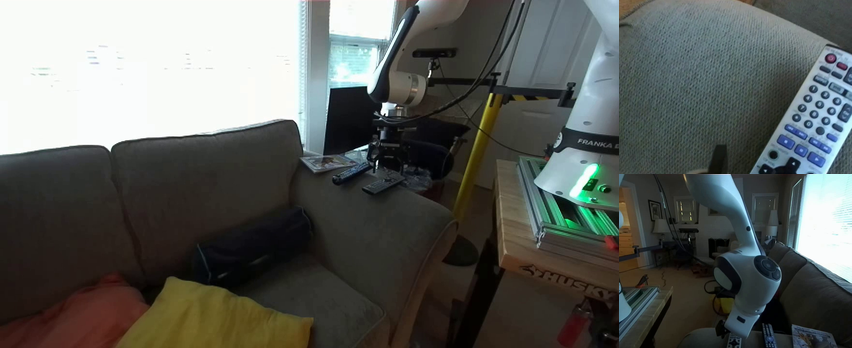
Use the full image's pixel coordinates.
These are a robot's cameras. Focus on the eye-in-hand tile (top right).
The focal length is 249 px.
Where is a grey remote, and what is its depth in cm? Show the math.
Pixel: (812, 130)
Opposite edges: (784, 114), (841, 147)
Apparent size = sqrt((841 - 784)**2 + (147 - 114)**2) = 66 px
True size ~ 5.2 cm
Distance = focal length * true size / apparent size = 249 * 5.2 / 66 = 19.6 cm
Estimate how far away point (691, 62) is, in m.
0.237
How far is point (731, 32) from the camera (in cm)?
25.1
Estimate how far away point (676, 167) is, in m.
0.236
